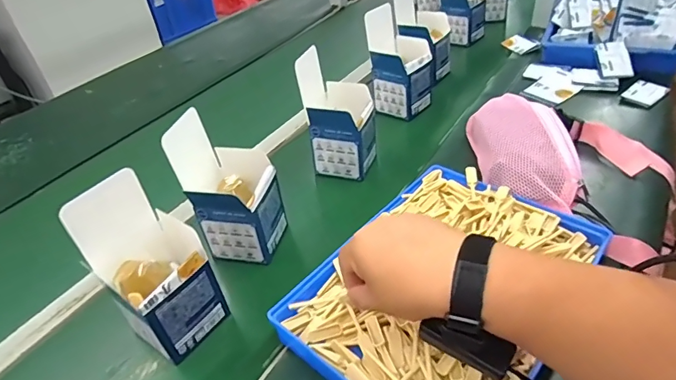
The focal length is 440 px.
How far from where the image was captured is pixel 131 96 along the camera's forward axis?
39.46 inches

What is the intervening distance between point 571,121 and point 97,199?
2.154 feet

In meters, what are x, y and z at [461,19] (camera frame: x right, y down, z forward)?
(0.288, -0.400, 1.037)

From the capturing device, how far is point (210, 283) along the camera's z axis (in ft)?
1.561

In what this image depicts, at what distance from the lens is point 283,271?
60.9 centimetres

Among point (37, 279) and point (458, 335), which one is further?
point (37, 279)

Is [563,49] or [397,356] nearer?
[397,356]

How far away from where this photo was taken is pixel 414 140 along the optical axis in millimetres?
898

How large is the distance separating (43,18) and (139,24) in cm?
45.4

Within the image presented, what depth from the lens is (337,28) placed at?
4.551 ft

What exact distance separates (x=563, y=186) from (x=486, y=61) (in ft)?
2.028

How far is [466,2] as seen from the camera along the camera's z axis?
1.006 meters

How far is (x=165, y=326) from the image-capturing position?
442mm

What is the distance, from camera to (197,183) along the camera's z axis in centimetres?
53.7

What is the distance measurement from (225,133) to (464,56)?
81.8 centimetres

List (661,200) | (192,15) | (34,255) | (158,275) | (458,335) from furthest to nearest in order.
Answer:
(192,15) > (34,255) > (661,200) > (158,275) > (458,335)

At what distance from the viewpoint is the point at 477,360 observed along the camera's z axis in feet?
1.086

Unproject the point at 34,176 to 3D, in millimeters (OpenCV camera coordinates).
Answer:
(-559, -25, 815)

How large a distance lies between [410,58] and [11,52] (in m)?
1.892

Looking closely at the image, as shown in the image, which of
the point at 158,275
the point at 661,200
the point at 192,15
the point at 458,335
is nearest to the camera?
the point at 458,335

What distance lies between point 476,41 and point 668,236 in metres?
0.626

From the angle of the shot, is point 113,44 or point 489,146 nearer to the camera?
point 489,146

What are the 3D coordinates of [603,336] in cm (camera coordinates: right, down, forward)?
(16.9, 9.4, 28.2)
